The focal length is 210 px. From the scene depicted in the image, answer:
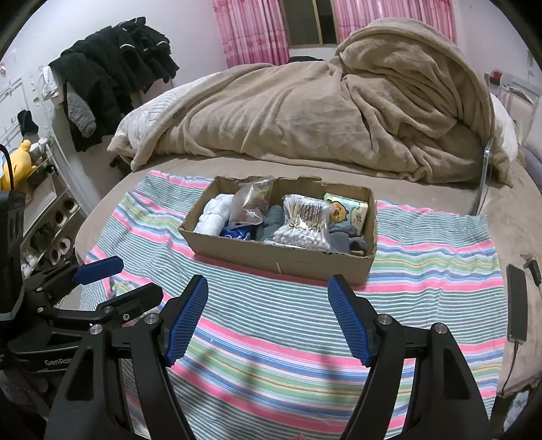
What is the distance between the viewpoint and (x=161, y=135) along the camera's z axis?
1.954 feet

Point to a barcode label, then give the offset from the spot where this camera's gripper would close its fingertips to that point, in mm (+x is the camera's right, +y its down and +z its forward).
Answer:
(303,225), offset (40, -33, 108)

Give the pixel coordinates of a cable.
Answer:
(514, 356)

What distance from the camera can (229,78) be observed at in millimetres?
592

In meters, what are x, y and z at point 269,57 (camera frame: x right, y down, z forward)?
(0.013, -2.129, 2.087)

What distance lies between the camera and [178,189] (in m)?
0.463

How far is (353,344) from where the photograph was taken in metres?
0.074

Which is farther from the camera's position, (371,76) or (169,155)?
(169,155)

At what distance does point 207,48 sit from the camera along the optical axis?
76.09 inches

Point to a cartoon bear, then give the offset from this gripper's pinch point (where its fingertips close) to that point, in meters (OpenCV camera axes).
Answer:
[345, 211], offset (0.104, -0.051, 0.141)

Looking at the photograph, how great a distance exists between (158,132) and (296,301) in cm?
64.4

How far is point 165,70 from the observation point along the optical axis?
49.35 inches

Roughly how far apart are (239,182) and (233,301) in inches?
7.45

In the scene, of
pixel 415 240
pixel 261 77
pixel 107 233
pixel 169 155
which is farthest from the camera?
pixel 169 155

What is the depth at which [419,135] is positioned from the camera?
356mm

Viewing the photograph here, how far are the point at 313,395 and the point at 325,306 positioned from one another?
0.353 feet

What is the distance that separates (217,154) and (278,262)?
0.465 metres

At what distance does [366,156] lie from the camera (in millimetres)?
414

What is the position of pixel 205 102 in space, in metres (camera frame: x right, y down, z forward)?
(-0.199, -0.379, 0.563)

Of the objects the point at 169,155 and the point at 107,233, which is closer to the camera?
the point at 107,233
